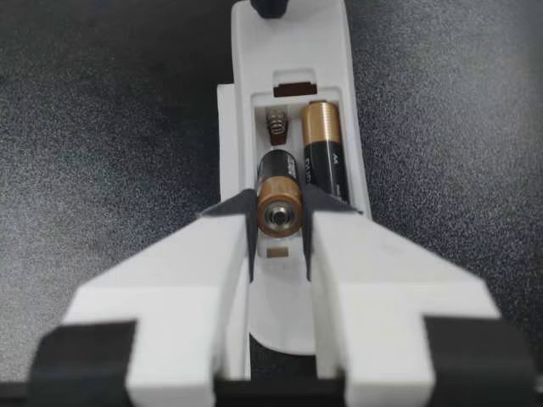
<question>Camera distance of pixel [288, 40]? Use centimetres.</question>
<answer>20</answer>
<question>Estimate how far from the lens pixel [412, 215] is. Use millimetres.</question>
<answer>201</answer>
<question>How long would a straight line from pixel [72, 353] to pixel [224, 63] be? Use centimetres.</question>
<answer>19</answer>
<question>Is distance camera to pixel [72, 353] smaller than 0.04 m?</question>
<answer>No</answer>
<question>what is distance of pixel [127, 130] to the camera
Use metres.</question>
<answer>0.22</answer>
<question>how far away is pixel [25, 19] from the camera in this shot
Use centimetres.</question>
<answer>24</answer>
